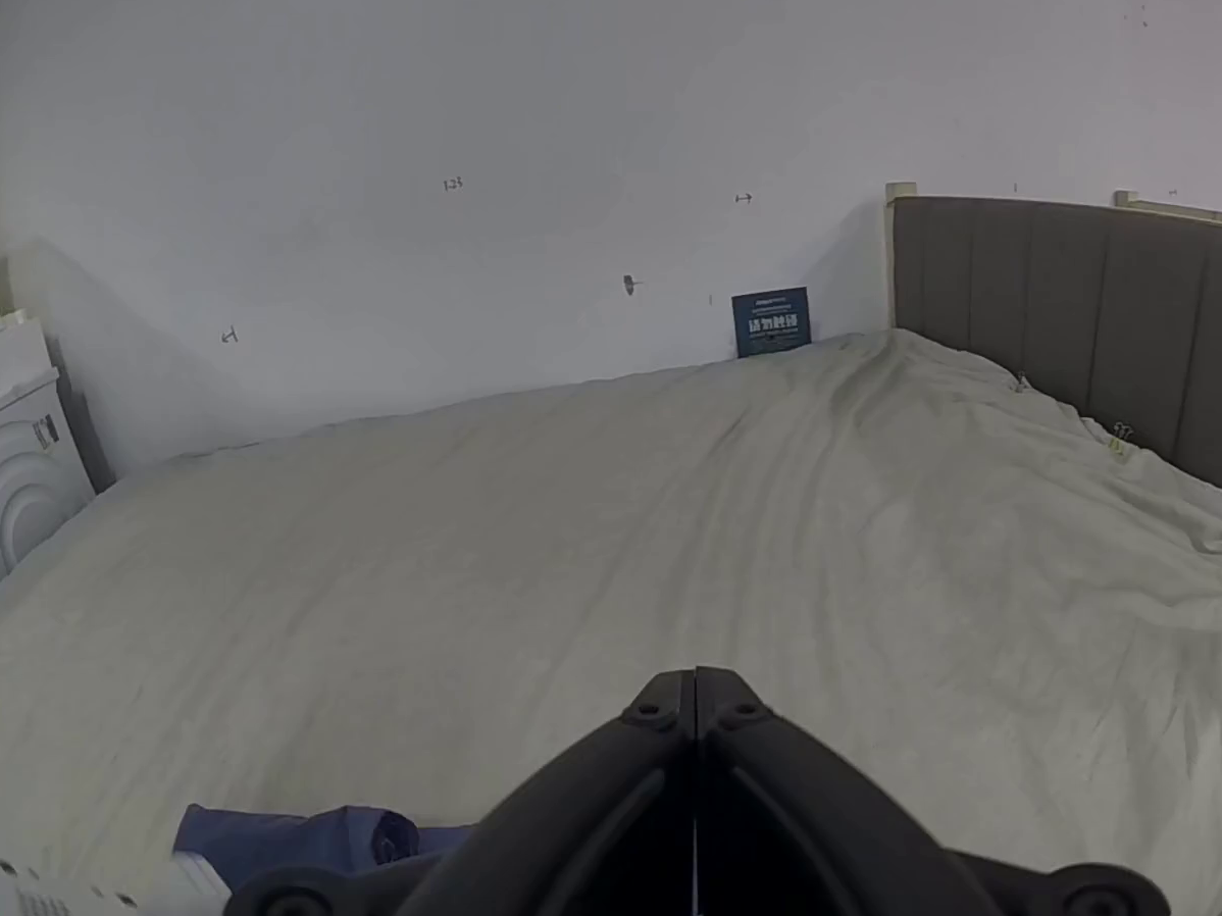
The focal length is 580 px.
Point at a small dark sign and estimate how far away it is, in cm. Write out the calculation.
Pixel: (769, 320)
Opposite edges: (735, 327), (809, 317)
Size in pixels = √((809 − 735)² + (327 − 317)²) = 75 px
Real size ≈ 17.7 cm
Distance from the camera = focal length × real size / size in pixels = 580 × 17.7 / 75 = 136.9 cm
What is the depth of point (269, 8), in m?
0.835
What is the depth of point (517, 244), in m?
1.157
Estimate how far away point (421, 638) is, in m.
0.484
